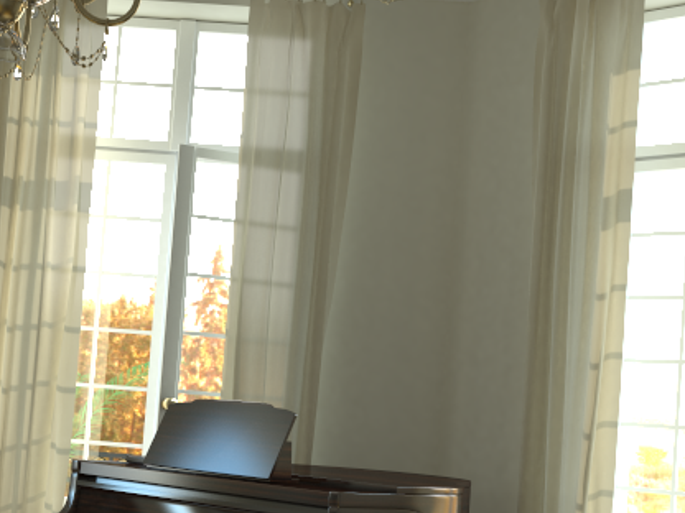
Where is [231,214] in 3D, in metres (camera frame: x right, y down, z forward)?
(-0.56, -0.21, 7.29)

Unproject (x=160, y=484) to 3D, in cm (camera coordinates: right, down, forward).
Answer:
(-68, 86, 543)

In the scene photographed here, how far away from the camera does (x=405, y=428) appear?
705 centimetres

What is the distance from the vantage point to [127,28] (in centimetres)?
756

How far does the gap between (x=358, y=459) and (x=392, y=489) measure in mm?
2040

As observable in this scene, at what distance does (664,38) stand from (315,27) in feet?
5.32

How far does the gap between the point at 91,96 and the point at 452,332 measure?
81.9 inches

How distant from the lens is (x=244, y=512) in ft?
16.8

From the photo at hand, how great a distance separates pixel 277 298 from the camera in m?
6.94

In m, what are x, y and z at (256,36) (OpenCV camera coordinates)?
(-0.42, -1.05, 7.07)

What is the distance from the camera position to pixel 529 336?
649 centimetres

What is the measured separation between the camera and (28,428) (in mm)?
6838

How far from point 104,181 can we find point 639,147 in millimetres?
2656

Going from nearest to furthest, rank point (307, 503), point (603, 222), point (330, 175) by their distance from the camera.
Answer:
1. point (307, 503)
2. point (603, 222)
3. point (330, 175)

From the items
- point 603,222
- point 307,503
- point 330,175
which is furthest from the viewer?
point 330,175

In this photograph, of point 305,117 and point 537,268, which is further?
point 305,117

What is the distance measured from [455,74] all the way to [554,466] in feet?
6.64

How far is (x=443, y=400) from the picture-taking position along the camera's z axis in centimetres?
707

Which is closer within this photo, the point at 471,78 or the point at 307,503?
the point at 307,503

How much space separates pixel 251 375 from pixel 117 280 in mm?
1019

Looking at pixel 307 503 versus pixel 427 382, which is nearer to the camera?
pixel 307 503

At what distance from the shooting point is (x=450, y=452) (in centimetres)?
699

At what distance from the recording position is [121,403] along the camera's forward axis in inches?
289
